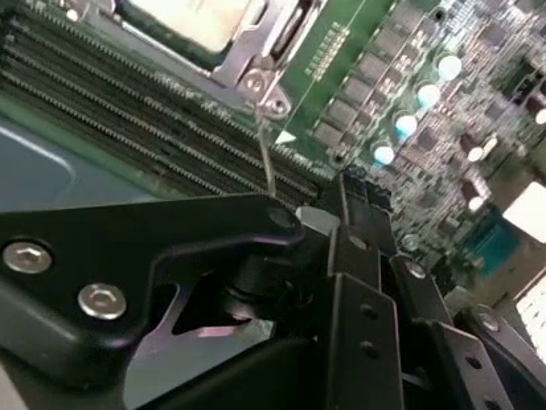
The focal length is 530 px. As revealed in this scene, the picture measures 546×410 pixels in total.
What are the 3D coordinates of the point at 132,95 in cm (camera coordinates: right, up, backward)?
(-5.4, 4.2, -21.3)

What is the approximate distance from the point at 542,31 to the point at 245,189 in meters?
0.130

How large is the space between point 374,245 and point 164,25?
0.123 m

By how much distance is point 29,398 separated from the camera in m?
0.067

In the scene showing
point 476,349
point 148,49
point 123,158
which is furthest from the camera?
point 123,158

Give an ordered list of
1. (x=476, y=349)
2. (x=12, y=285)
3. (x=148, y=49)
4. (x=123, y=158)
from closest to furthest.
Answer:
(x=12, y=285) → (x=476, y=349) → (x=148, y=49) → (x=123, y=158)

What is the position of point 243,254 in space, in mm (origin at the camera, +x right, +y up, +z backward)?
(-6, -10, -103)

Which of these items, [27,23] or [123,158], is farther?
[123,158]

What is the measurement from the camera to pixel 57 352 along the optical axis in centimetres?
6.8

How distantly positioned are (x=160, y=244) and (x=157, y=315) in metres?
0.014

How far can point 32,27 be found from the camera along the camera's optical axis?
0.203 m

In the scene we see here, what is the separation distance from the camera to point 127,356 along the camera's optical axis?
0.072 metres

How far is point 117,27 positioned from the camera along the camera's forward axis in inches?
7.85

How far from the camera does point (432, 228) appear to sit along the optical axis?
229 mm

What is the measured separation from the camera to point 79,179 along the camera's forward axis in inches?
8.66

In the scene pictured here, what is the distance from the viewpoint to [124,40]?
202mm

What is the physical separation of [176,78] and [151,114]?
18 mm

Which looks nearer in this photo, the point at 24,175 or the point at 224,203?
the point at 224,203

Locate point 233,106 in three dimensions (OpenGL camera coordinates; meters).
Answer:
(-0.015, 0.038, -0.211)

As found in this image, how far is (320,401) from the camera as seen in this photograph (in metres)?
0.068

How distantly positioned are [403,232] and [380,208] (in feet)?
0.297

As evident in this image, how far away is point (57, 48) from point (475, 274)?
0.194 m

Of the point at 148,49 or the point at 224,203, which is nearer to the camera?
the point at 224,203
